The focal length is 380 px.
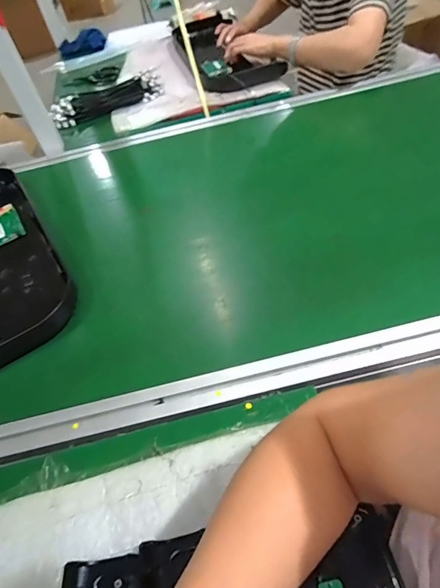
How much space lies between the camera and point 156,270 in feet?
2.076

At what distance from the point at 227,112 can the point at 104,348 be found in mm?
640

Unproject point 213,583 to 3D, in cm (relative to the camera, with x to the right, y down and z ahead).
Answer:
(-0.3, 14.6, 19.0)

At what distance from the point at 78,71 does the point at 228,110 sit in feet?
2.124

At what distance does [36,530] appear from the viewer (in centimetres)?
36.0

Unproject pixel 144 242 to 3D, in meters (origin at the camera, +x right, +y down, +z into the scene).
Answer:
(-0.130, -0.088, 0.643)

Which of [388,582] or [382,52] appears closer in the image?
[388,582]

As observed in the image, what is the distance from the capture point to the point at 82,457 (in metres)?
0.409

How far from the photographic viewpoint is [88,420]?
1.432ft

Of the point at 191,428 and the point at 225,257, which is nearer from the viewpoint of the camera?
the point at 191,428

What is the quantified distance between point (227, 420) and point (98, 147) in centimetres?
68.3

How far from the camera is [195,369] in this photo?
0.605m

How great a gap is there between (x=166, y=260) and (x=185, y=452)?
341mm

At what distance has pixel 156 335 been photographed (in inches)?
23.96

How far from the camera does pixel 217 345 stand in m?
0.623

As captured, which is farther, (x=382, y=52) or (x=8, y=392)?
(x=382, y=52)

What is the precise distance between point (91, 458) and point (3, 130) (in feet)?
6.377

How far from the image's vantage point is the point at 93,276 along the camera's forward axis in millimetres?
589

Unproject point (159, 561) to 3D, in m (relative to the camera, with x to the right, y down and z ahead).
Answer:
(-0.052, 0.228, 0.321)

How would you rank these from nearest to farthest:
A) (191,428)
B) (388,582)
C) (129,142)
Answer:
1. (388,582)
2. (191,428)
3. (129,142)

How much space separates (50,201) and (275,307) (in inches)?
18.88

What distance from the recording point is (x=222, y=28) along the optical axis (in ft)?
3.314

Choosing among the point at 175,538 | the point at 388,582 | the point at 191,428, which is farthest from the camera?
the point at 191,428
